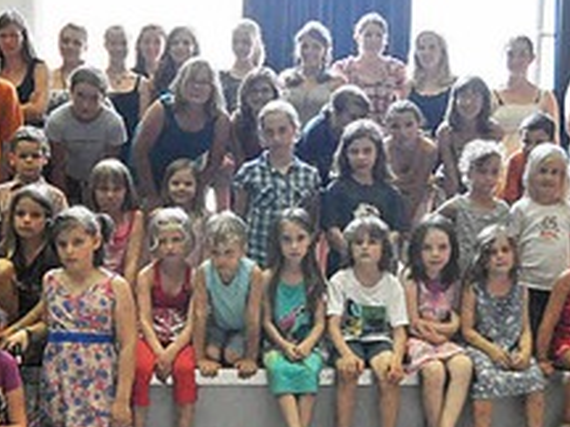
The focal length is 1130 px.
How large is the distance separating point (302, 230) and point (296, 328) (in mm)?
340

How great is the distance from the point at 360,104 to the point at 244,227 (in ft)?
3.62

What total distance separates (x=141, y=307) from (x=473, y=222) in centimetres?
131

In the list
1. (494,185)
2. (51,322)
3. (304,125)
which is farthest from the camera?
(304,125)

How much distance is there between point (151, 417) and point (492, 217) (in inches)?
59.6

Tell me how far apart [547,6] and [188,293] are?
15.5 feet

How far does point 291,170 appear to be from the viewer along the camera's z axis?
14.8ft

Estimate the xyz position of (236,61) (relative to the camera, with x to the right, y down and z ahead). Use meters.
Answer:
(-0.25, -0.78, 5.91)

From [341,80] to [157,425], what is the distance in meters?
2.32

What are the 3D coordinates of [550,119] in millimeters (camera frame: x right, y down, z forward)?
(1135, -398, 4824)

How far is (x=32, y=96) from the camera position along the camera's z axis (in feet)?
17.8

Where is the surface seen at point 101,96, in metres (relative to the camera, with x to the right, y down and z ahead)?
(-0.80, -0.51, 5.01)

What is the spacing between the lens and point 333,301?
12.8ft

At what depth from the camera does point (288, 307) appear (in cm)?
393

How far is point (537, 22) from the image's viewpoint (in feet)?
25.5

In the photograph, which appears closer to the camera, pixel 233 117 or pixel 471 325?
pixel 471 325

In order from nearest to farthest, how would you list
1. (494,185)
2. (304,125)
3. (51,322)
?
(51,322), (494,185), (304,125)

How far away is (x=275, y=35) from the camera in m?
7.77

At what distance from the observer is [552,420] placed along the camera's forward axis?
3917mm

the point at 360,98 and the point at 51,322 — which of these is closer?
the point at 51,322

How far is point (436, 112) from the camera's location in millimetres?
5266

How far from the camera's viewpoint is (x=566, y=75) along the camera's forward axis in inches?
291

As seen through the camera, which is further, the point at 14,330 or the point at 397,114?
the point at 397,114
